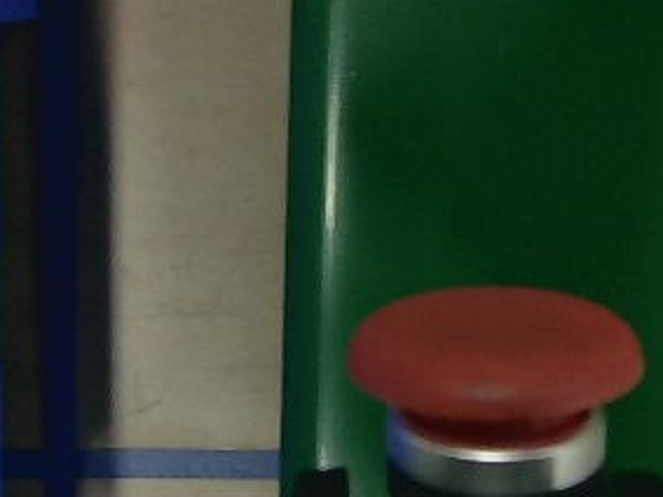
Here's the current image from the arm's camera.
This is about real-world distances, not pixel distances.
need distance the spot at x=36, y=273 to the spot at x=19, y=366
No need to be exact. approximately 3 centimetres
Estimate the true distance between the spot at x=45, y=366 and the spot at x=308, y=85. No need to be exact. approximately 15 centimetres
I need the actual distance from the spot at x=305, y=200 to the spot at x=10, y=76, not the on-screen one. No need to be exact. approximately 12 centimetres
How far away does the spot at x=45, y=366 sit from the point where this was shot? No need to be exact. approximately 36 centimetres
